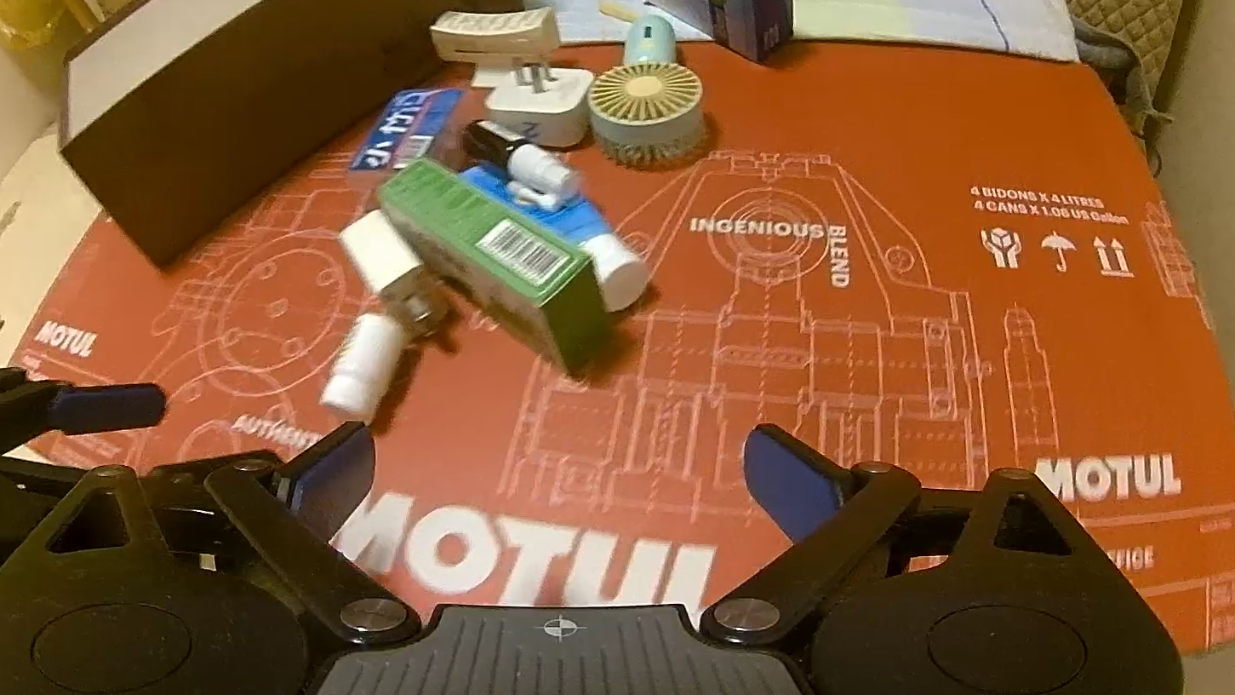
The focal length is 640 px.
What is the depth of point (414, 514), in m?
0.248
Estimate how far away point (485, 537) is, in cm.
23.7
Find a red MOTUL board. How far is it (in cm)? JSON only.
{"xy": [923, 260], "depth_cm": 27.2}
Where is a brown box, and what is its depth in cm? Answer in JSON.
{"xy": [203, 90], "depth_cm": 33.6}
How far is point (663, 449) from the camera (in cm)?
24.6
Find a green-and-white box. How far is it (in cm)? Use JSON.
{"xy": [516, 267], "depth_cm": 24.5}
